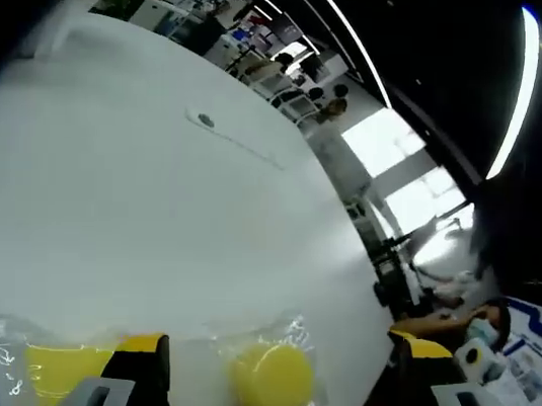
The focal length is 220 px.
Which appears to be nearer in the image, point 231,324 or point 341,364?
point 231,324

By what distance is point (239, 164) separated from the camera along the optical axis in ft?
1.305

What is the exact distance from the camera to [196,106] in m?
0.406

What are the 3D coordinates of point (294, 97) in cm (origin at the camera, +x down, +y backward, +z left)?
(-151.9, -279.6, -30.1)

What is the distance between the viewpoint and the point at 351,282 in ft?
1.567

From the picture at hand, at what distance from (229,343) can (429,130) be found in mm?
4981

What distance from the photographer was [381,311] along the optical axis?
0.557m

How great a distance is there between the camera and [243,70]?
8.073ft

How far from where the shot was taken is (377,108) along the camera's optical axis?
4.851 metres

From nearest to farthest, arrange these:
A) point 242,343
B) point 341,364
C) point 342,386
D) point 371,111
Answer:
point 242,343 → point 342,386 → point 341,364 → point 371,111

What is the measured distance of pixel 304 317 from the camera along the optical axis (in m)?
0.274

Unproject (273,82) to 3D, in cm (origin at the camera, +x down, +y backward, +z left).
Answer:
(-150.9, -236.7, 0.1)

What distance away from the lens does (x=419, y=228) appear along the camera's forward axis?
0.762 metres

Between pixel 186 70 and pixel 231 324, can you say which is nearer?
pixel 231 324

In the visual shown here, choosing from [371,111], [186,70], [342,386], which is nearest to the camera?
[342,386]

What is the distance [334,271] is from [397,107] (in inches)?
223.78

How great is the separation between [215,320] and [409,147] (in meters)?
5.510

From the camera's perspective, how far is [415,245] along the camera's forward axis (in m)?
0.831

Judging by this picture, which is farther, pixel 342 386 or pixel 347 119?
pixel 347 119

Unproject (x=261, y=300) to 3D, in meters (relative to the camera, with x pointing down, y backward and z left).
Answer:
(0.116, -0.238, 0.012)

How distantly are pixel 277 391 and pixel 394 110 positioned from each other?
6124mm

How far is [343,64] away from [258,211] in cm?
654.9

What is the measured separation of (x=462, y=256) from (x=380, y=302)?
394.2 centimetres
